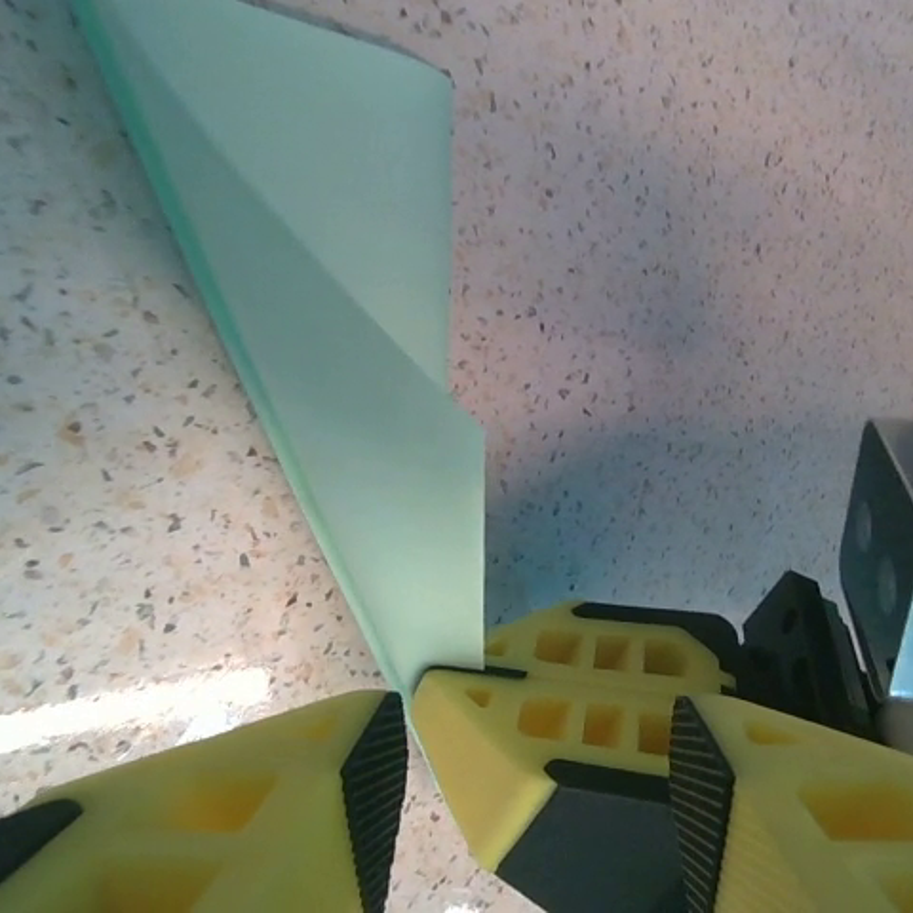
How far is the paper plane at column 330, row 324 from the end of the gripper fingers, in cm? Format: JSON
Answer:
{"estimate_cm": 10.0}
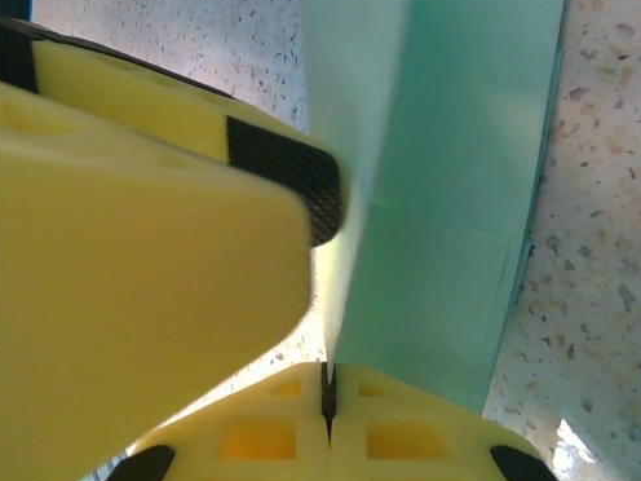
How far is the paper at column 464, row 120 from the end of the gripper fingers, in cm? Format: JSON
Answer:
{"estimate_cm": 6.2}
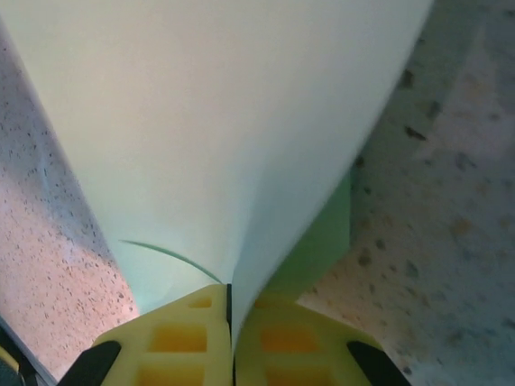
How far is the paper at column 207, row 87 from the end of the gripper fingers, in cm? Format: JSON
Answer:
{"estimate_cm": 5.8}
